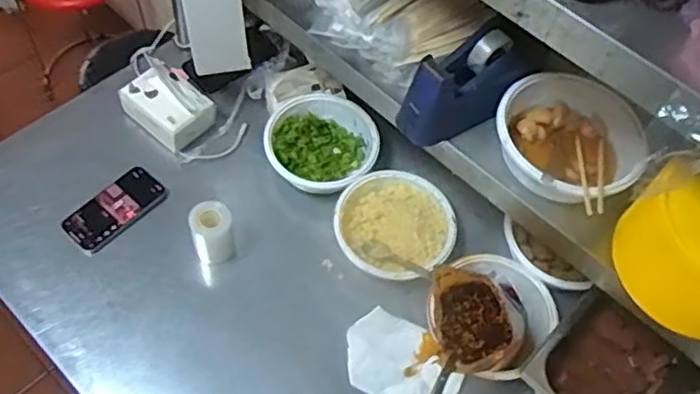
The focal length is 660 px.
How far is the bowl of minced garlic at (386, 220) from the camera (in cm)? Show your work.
Edge pixels: (333, 226), (457, 226)
Real span across the view ≈ 17.9 cm
Span in the image = 457 − 333 = 124 px
Distance = focal length × real span ÷ span in the image = 660 × 17.9 ÷ 124 = 95.3 cm
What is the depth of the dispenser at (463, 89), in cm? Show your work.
Edge pixels: (399, 130), (530, 53)
Real span across the view ≈ 17.9 cm
Span in the image = √((530 − 399)² + (130 − 53)²) = 152 px
Distance = focal length × real span ÷ span in the image = 660 × 17.9 ÷ 152 = 77.7 cm
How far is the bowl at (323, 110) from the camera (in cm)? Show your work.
Edge pixels: (263, 143), (380, 143)
Real span across the view ≈ 18.2 cm
Span in the image = 380 − 263 = 117 px
Distance = focal length × real span ÷ span in the image = 660 × 18.2 ÷ 117 = 102.7 cm
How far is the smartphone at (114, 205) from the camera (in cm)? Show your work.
Edge pixels: (73, 241), (155, 177)
Real span across the view ≈ 15.2 cm
Span in the image = √((155 − 73)² + (241 − 177)²) = 104 px
Distance = focal length × real span ÷ span in the image = 660 × 15.2 ÷ 104 = 96.5 cm
